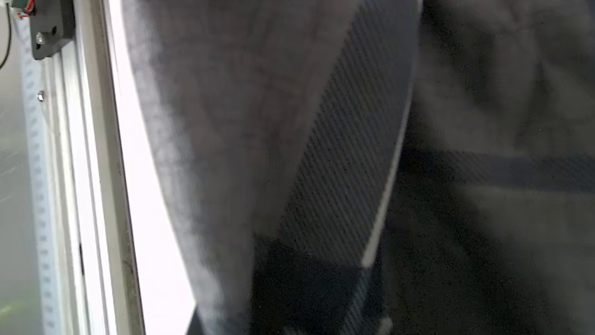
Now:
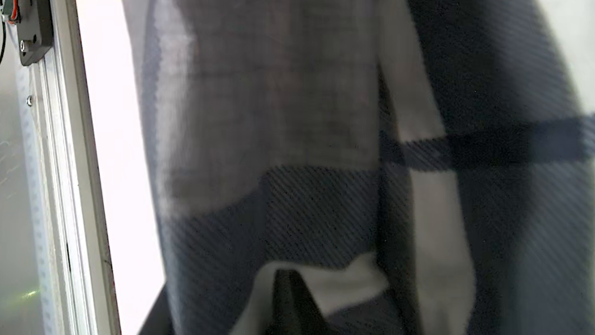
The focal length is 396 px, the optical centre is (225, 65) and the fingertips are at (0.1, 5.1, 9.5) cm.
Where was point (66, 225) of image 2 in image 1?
[80, 225]
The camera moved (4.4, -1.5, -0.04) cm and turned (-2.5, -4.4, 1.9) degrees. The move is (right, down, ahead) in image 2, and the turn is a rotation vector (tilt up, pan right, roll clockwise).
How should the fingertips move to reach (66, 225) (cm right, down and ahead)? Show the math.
Same point in image 1: (80, 225)
Lens distortion: small
Corrected for the turn = (80, 225) rotated by (2.5, 4.4, -1.9) degrees = (120, 206)
Parallax in x = 120 - 66 = 54 px
Pixels from centre = 120 - 225 = -105 px
Depth = (focal length · move right - pixels from centre · move ahead) / parallax = (396 · 4.4 - (-105) · (-0.04)) / 54 = (1742.4 - 4.2) / 54 = 1738.2 / 54 = 32.2 cm
Right of the camera ≈ -13.0 cm
Down from the camera ≈ 12.1 cm
Offset = (right, down, depth) - fingertips = (-13.0, 12.1, 32.2) - (0.1, 5.1, 9.5) = (-13.1, 7.0, 22.7) cm
If I closed now, would that point be between the fingertips? no
